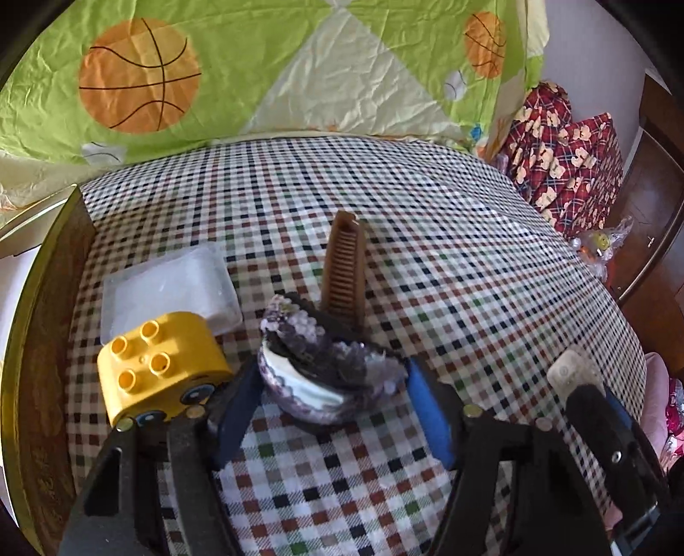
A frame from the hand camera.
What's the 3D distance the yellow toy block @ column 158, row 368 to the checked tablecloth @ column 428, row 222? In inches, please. That's roughly 9.5in.
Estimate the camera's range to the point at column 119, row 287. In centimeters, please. Looks like 11.0cm.
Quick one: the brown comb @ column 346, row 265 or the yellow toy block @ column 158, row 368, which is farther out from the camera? The brown comb, I'd say.
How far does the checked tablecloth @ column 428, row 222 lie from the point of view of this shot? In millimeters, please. 236mm, roughly.
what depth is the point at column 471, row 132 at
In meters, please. The camera is 0.407m from the point at column 471, row 132.
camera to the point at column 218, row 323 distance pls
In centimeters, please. Depth: 12.1cm.
